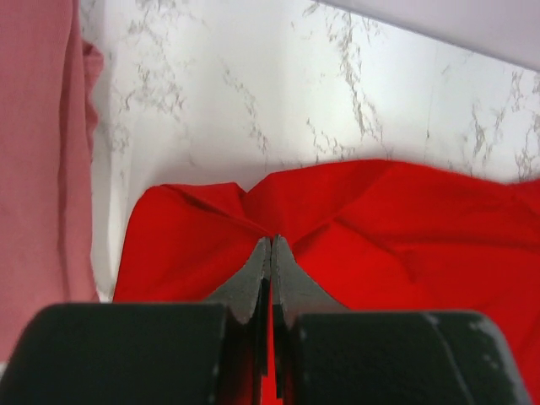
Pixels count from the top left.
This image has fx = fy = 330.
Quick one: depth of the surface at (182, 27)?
Around 9.4 in
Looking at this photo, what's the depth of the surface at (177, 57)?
Around 9.4 in
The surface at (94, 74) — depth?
Around 7.8 in
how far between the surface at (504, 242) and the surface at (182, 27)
Around 15.4 in
